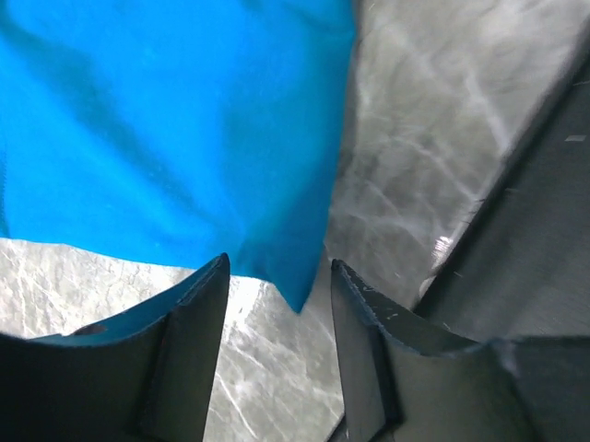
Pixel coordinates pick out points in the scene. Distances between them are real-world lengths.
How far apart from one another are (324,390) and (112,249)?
131 mm

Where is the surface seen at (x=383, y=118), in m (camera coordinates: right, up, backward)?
(0.036, 0.042, -0.144)

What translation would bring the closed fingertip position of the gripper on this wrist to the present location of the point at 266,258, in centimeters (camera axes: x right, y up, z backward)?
(-0.6, 0.2, -1.3)

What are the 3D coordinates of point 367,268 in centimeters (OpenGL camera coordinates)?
(3.2, -2.0, -15.7)

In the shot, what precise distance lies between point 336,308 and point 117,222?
125 mm

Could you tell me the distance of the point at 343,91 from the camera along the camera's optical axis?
0.14m

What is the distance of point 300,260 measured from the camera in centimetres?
16.0

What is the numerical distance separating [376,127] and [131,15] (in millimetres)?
120

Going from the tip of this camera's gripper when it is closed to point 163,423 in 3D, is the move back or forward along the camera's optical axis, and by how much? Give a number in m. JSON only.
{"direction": "back", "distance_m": 0.071}

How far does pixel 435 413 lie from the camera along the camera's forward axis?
0.156 feet

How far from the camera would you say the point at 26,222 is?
0.660ft

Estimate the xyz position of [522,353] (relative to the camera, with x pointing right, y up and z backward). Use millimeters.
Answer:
(21, -12, -32)

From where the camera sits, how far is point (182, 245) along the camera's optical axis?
17.4 cm

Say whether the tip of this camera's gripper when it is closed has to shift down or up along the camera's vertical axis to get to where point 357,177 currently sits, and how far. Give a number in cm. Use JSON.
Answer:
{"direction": "up", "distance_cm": 3.7}

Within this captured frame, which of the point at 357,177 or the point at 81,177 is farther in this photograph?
the point at 81,177

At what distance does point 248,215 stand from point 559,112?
12.5 cm

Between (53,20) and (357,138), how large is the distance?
157 mm

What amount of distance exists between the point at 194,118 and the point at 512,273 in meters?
0.15

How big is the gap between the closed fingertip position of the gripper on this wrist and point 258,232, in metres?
0.02

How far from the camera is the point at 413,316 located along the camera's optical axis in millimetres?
88

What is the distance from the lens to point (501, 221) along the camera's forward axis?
0.454ft

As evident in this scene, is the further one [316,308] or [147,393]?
[316,308]

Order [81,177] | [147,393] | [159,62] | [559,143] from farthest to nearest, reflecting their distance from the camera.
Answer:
[81,177] → [159,62] → [559,143] → [147,393]

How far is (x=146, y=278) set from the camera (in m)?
0.19

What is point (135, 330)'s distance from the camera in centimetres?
7.5

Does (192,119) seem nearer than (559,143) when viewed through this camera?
No

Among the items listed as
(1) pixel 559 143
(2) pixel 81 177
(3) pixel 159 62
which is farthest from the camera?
(2) pixel 81 177
